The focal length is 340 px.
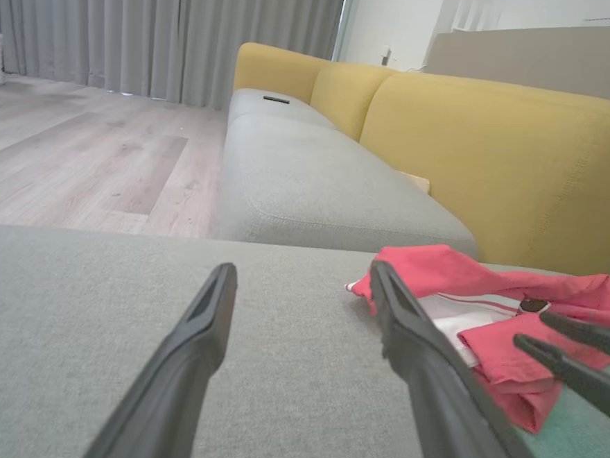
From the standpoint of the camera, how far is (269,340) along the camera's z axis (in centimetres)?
28.1

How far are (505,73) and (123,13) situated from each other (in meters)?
3.251

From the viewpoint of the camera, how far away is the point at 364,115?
171.3 cm

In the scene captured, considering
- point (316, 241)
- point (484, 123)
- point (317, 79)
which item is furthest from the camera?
point (317, 79)

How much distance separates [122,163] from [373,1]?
2.202 meters

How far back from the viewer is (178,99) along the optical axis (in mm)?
3432

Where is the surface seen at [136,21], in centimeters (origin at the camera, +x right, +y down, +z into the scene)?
(-152.7, -188.3, 307.3)

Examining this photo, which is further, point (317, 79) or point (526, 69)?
point (317, 79)

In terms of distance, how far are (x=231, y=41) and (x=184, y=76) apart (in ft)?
1.863

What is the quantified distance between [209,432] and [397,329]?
182 millimetres

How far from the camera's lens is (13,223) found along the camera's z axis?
99.1cm

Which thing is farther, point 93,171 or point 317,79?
point 317,79

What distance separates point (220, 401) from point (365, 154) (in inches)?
43.43

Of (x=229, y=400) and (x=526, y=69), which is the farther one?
(x=526, y=69)

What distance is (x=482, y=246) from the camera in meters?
0.830

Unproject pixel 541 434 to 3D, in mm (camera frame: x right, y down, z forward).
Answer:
(185, 161, 253)

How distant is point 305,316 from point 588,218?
27.88 inches

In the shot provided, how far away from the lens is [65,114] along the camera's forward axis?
218.0 centimetres

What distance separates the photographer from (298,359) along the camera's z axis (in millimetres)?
269

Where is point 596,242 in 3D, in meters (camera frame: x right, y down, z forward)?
(0.641, 0.029, 0.732)

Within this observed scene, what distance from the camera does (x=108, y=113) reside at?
243.9cm

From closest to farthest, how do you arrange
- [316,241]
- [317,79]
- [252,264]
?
[252,264] < [316,241] < [317,79]

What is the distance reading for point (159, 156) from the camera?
5.987ft
